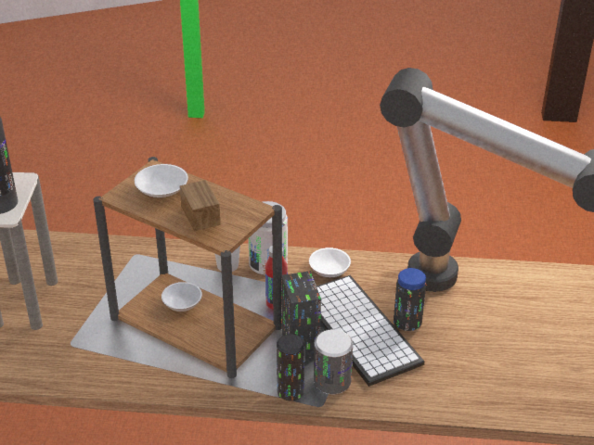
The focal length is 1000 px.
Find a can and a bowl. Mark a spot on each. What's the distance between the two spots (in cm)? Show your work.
Can: at (290, 367), depth ≈ 187.9 cm
Bowl: at (161, 180), depth ≈ 198.0 cm
Difference across the image ≈ 43.8 cm
Depth difference = 198.0 - 187.9 = 10.1 cm
Straight-line distance = √(difference across the image² + depth difference²) = √(43.8² + 10.1²) = 44.9 cm
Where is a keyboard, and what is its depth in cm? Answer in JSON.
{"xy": [367, 331], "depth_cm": 207.1}
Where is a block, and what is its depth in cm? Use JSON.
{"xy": [200, 205], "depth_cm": 183.8}
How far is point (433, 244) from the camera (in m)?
2.12
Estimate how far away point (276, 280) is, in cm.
201.4
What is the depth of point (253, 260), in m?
2.22
